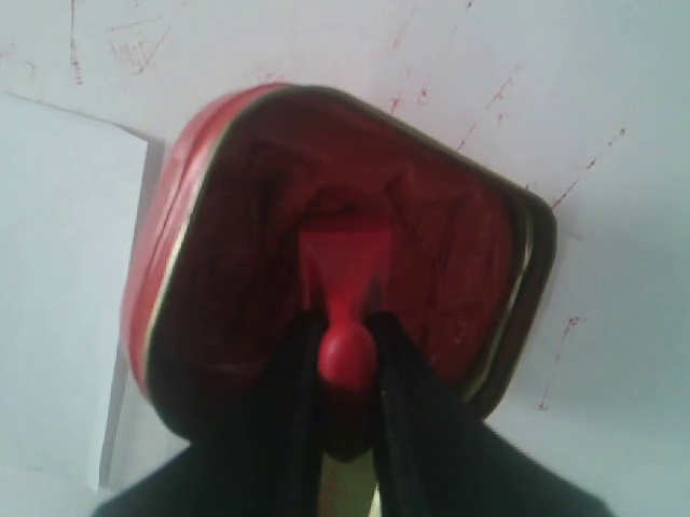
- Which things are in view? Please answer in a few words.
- Red-lined container, red object, dark gripper, white rectangular item, marked white surface
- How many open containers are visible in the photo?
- There is one open container.
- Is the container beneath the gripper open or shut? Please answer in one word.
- Open
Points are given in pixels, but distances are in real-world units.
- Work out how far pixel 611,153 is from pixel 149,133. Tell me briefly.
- roughly 16.4 cm
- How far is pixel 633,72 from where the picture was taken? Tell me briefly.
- Around 18.7 cm.
